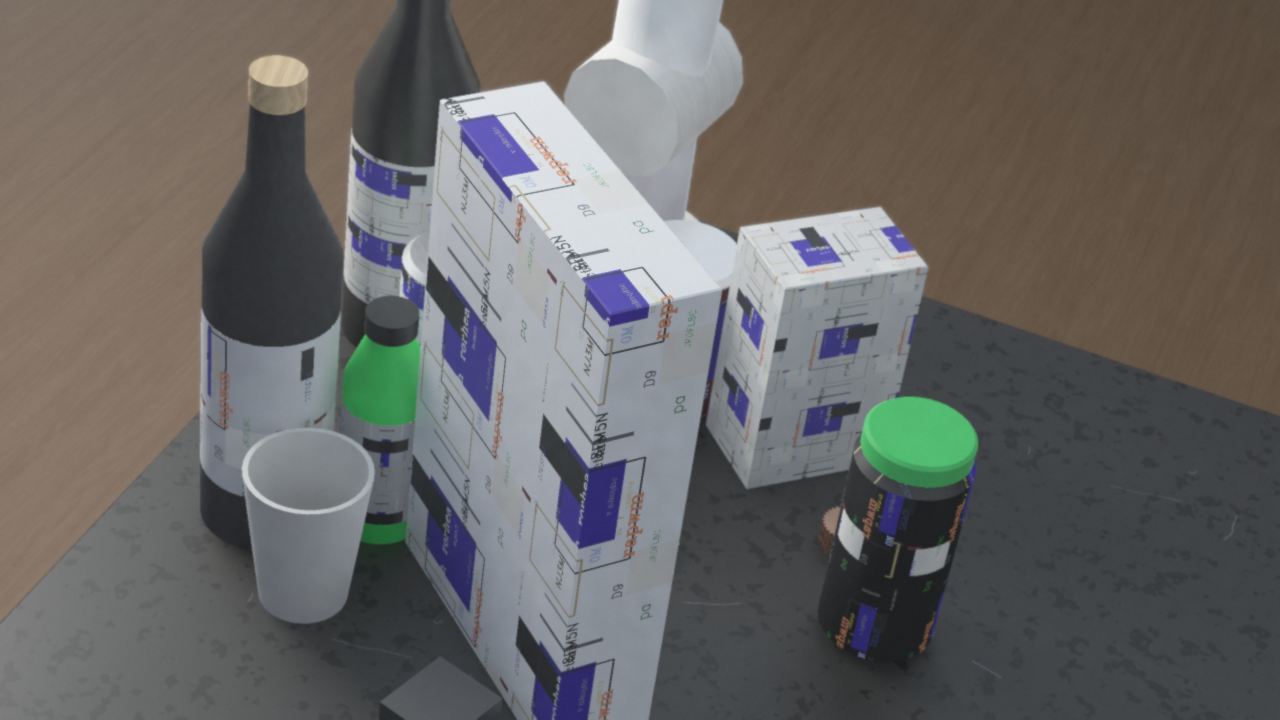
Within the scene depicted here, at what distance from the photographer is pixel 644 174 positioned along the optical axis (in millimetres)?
1556

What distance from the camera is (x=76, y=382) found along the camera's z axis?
2.48 metres

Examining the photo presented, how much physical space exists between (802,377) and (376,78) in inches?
12.18

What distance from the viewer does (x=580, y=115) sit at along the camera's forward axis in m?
1.56

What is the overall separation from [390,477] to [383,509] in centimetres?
2.5

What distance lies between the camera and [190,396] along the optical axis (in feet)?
8.16

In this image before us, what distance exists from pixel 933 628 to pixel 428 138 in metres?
0.41

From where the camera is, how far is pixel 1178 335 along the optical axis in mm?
2771

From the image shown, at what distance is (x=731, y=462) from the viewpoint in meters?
1.52

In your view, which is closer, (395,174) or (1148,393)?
(395,174)

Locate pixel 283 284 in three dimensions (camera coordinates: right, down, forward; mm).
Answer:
(-189, -40, 1302)

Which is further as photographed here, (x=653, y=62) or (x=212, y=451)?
(x=653, y=62)

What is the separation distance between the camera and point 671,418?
1.19 metres

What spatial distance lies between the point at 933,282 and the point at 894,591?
146.3 cm

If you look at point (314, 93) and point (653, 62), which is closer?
point (653, 62)

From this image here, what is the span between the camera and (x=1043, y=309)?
109.46 inches

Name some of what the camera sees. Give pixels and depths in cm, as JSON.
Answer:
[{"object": "box", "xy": [554, 407], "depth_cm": 120.1}, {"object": "jar", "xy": [898, 528], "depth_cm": 133.5}]

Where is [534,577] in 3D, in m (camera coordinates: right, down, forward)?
(-0.055, 0.113, 1.270)
